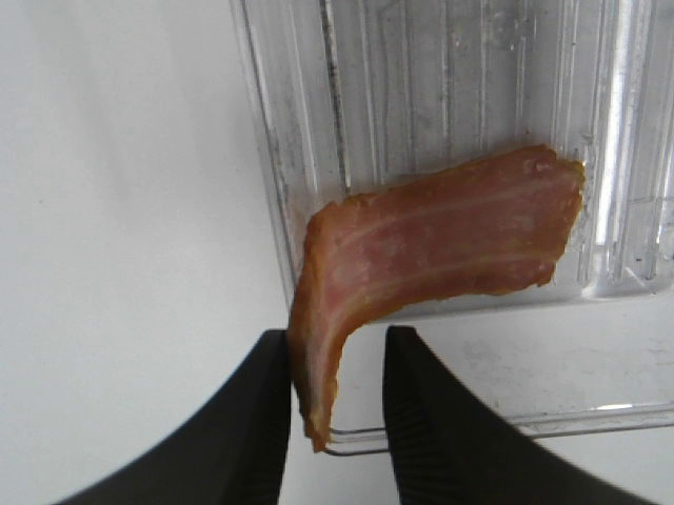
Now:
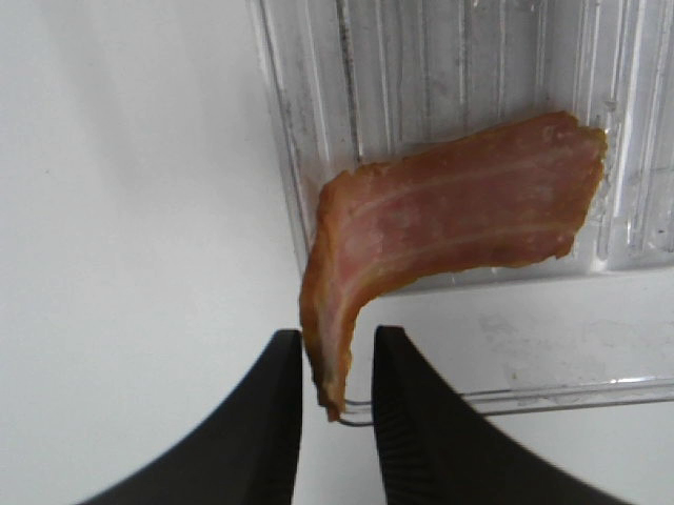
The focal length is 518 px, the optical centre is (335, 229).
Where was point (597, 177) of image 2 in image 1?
[576, 207]
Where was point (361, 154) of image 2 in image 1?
[349, 185]
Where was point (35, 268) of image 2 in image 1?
[23, 296]
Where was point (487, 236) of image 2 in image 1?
[470, 264]
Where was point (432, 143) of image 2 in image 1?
[417, 175]
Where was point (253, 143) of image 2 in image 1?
[242, 174]
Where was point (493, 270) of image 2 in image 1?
[477, 297]
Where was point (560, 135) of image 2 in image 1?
[540, 167]
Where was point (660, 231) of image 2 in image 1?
[638, 260]
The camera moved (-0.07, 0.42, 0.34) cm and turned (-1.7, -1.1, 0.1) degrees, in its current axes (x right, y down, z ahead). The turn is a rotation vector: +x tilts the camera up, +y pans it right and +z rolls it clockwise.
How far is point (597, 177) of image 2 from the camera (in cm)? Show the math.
In image 1: (576, 207)
Lens distortion: small
With the camera's turn undone = (576, 207) rotated by (1.7, 1.1, -0.1) degrees = (589, 191)
Shift in y = 191 − 177 = 14 px
Pixels from centre = 191 − 229 = -38 px
Depth = (focal length × move down − pixels from centre × move ahead) / shift = (518 × 0.42 − (-38) × 0.34) / 14 = (217.56 − (-12.92)) / 14 = 230.48 / 14 = 16.5 cm
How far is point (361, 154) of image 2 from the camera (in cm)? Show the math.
In image 1: (349, 185)
Lens distortion: small
With the camera's turn undone = (349, 185) rotated by (1.7, 1.1, -0.1) degrees = (359, 169)
Shift in y = 169 − 154 = 15 px
Pixels from centre = 169 − 229 = -60 px
Depth = (focal length × move down − pixels from centre × move ahead) / shift = (518 × 0.42 − (-60) × 0.34) / 15 = (217.56 − (-20.4)) / 15 = 237.96 / 15 = 15.9 cm
